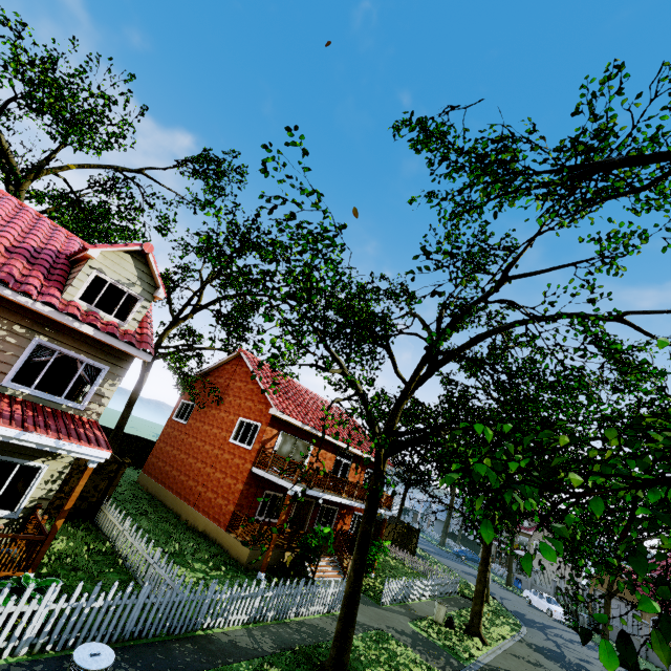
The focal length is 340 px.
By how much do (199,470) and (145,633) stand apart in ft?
37.1

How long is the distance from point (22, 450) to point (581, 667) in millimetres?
28636

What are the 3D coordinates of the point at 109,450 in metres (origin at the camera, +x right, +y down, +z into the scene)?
(-5.90, 3.00, 8.77)

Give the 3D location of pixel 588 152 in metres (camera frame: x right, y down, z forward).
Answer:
(5.39, -3.89, 7.14)

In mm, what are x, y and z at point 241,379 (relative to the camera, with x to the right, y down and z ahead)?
(-5847, 2711, 20906)

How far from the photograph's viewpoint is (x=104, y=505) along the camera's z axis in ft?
43.5

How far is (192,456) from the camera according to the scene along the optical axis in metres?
19.9

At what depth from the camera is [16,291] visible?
8.46 meters

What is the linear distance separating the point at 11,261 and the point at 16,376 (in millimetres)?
5856

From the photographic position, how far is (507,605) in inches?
1105

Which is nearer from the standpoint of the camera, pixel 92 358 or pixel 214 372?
pixel 92 358

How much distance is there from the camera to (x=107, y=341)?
9984mm

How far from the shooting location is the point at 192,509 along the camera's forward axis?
1773 centimetres

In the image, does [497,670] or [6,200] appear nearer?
[6,200]

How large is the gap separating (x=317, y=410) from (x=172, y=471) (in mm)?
9524

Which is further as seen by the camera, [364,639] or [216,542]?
[216,542]

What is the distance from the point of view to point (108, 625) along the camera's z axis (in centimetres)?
780

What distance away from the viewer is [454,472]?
2.17 metres

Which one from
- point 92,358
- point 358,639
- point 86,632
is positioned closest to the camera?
point 86,632

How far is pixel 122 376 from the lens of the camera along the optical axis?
35.3 feet

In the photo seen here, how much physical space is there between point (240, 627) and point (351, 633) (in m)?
3.36

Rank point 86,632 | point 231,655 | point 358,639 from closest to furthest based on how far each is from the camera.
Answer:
point 86,632
point 231,655
point 358,639

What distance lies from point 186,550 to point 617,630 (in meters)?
37.8
